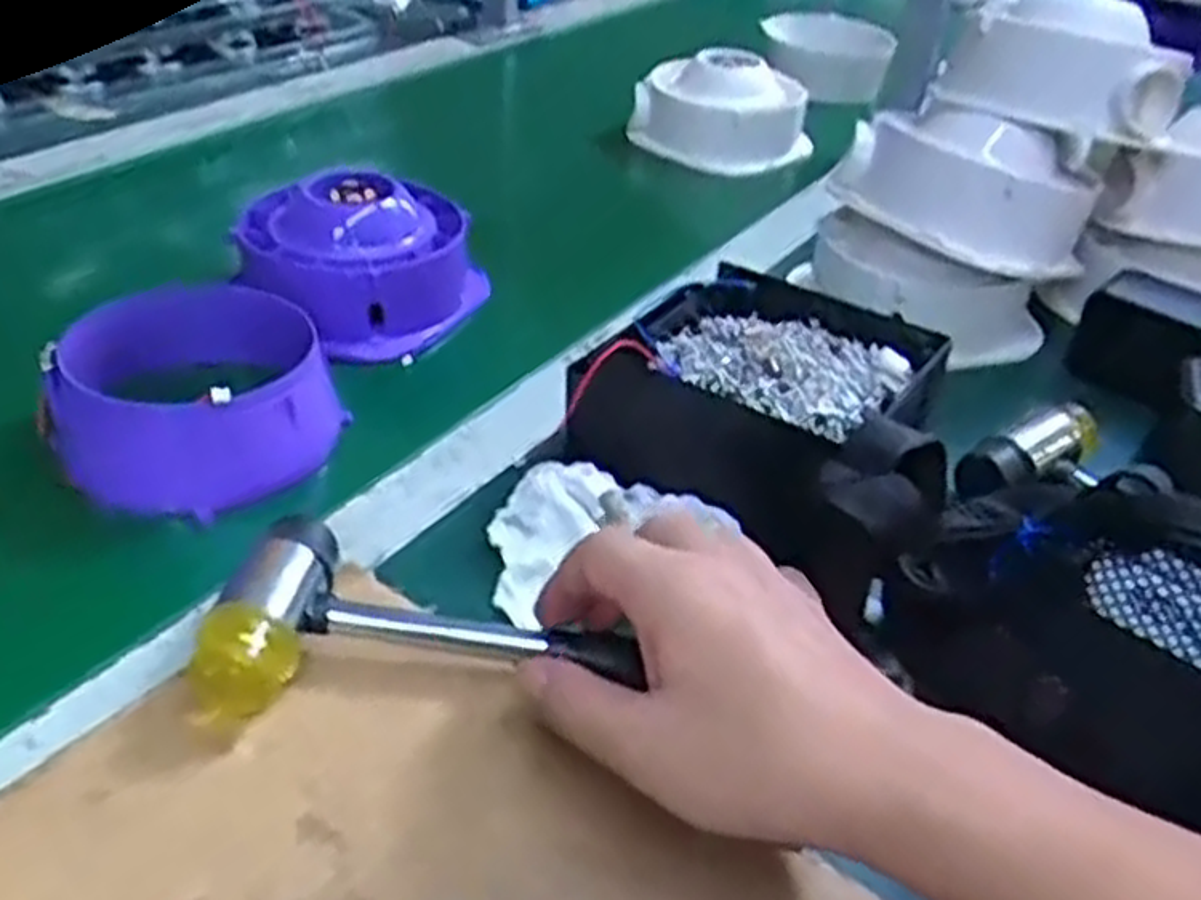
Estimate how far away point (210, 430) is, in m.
0.48
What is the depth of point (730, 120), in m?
0.86
